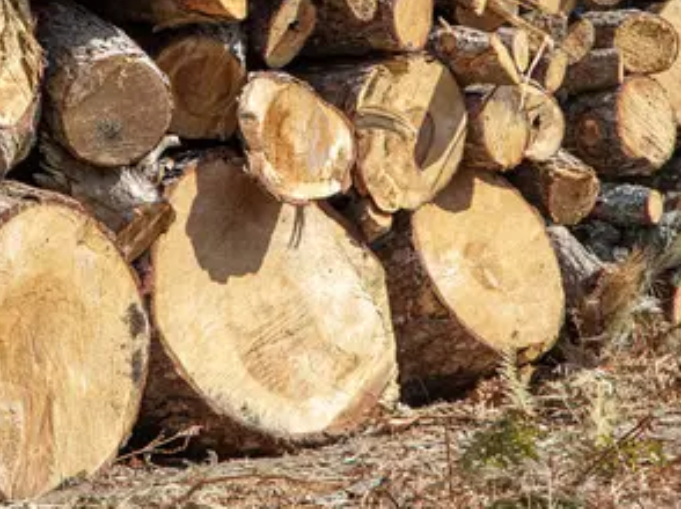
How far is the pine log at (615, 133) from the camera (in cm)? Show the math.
Opposite edges: (566, 127), (677, 127)
Physical span ≈ 31.8 cm
Apparent span = 677 - 566 = 111 px
Focal length ≈ 4190 px
Depth = focal length · physical span / apparent span = 4190 · 31.8 / 111 = 1200.4 cm
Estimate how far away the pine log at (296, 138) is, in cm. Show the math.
Opposite edges: (295, 76), (295, 204)
Physical span ≈ 30.7 cm
Apparent span = 204 - 76 = 128 px
Depth = focal length · physical span / apparent span = 4190 · 30.7 / 128 = 1004.9 cm
